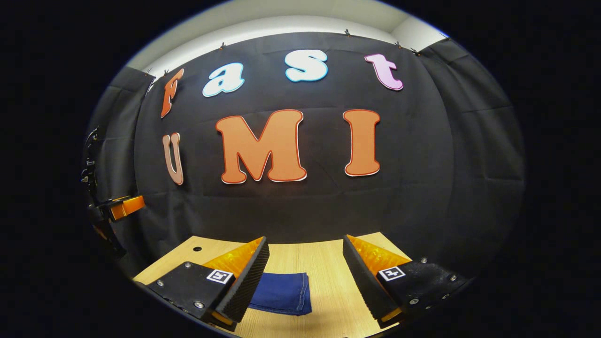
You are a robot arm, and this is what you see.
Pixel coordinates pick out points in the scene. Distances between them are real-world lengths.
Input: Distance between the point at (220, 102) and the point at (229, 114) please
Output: roughly 103 mm
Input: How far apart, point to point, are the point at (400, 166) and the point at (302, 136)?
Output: roughly 505 mm
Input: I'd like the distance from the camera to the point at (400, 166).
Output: roughly 637 mm
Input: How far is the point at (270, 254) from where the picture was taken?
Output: roughly 619 mm
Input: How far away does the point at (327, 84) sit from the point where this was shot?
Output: roughly 580 mm
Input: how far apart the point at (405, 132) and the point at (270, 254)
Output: roughly 953 mm
